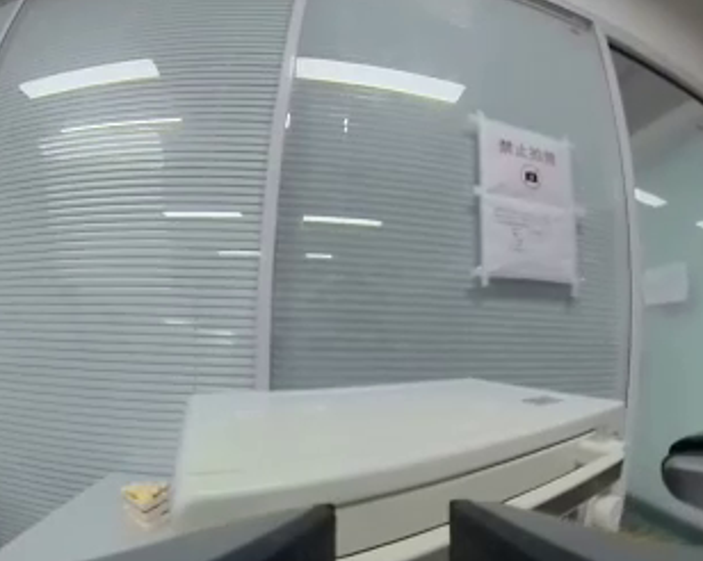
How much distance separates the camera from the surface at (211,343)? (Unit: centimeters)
74
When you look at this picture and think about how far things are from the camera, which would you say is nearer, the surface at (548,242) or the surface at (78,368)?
surface at (78,368)
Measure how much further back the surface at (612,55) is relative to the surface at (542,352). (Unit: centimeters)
29
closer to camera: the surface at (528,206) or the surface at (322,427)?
surface at (322,427)
